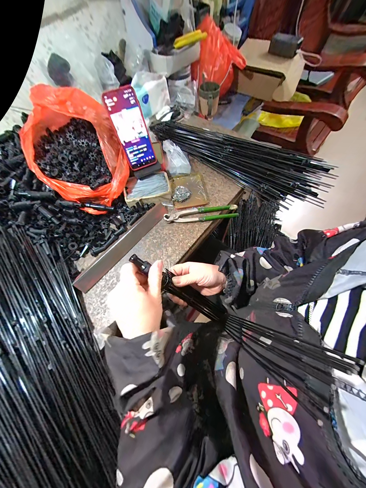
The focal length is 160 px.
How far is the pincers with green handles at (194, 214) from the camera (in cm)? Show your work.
Edge pixels: (163, 217), (236, 211)
True size across the view ≈ 20.1 cm
Size in the image = √((236 - 163)² + (217 - 211)²) = 73 px
Depth = focal length · true size / size in the image = 160 · 20.1 / 73 = 44.1 cm
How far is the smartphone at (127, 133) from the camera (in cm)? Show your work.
Edge pixels: (115, 89), (148, 168)
True size across the view ≈ 21.4 cm
Size in the image = √((148 - 115)² + (168 - 89)²) = 86 px
Depth = focal length · true size / size in the image = 160 · 21.4 / 86 = 39.8 cm
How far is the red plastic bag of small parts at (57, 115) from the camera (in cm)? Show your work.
Edge pixels: (74, 87), (74, 201)
True size across the view ≈ 28.1 cm
Size in the image = 201 - 87 = 114 px
Depth = focal length · true size / size in the image = 160 · 28.1 / 114 = 39.4 cm
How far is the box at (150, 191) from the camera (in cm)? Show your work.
Edge pixels: (124, 194), (170, 185)
True size across the view ≈ 13.5 cm
Size in the image = √((170 - 124)² + (194 - 185)²) = 47 px
Depth = focal length · true size / size in the image = 160 · 13.5 / 47 = 46.0 cm
